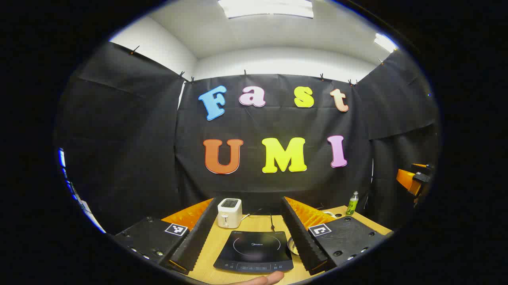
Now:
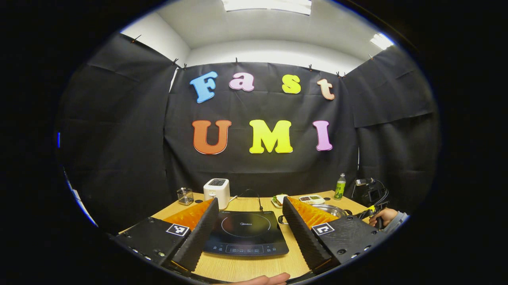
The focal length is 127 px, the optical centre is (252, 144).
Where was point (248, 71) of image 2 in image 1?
[258, 85]
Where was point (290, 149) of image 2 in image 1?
[304, 168]
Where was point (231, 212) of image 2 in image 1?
[243, 232]
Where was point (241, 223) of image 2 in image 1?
[252, 243]
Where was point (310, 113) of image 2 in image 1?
[325, 128]
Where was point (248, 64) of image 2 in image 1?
[257, 76]
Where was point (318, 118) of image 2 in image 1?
[333, 133]
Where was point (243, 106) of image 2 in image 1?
[254, 123]
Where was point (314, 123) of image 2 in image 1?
[329, 139]
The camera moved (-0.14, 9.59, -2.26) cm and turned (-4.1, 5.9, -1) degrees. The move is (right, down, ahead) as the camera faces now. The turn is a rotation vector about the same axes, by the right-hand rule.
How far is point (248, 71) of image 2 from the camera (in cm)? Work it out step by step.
Match in image 1: (258, 85)
Lens distortion: too large to triangulate
Estimated depth ~ 105.7 cm
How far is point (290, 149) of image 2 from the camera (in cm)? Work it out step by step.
Match in image 1: (304, 168)
Lens distortion: too large to triangulate
Estimated depth ~ 94.3 cm
